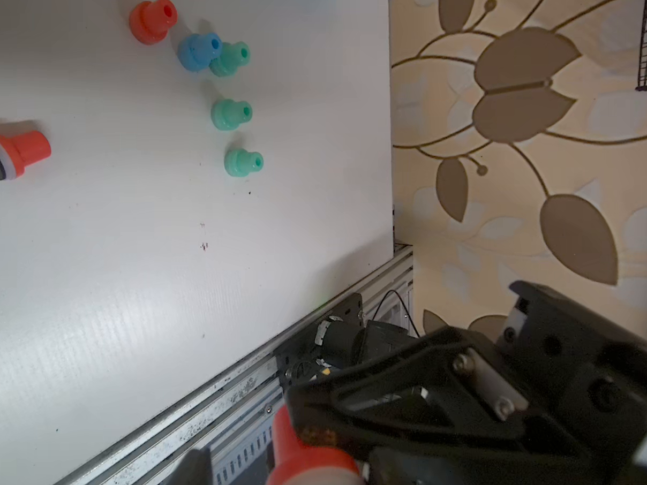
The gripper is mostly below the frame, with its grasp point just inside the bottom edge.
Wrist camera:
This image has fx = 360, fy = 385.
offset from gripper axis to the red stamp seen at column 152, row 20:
4.1 inches to the left and 4.7 inches up.
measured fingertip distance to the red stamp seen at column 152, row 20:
11.9 inches.
